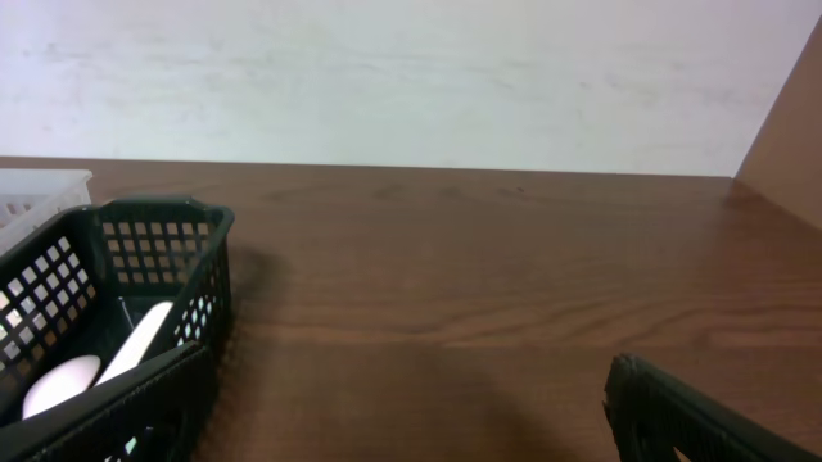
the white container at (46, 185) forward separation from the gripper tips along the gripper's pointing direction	26.6 cm
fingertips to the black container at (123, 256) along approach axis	22.5 cm
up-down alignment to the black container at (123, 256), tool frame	Down: 8.9 cm
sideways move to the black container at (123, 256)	Left: 23.3 cm
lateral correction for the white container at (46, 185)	Left
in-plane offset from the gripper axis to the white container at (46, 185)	Left: 31.3 cm and down: 4.2 cm
